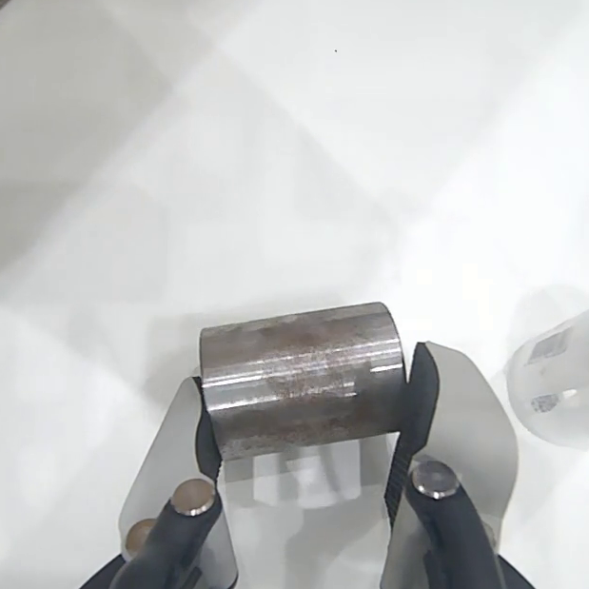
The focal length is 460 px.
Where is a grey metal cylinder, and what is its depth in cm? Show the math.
Location: (300, 380)
Opposite edges: (204, 396), (403, 364)
Apparent size = √((403 - 204)² + (396 - 364)²) = 202 px
True size ≈ 4.8 cm
Distance = focal length · true size / apparent size = 460 · 4.8 / 202 = 10.9 cm
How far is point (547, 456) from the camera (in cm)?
14.6
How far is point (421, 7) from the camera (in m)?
0.17
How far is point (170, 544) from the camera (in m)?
0.08
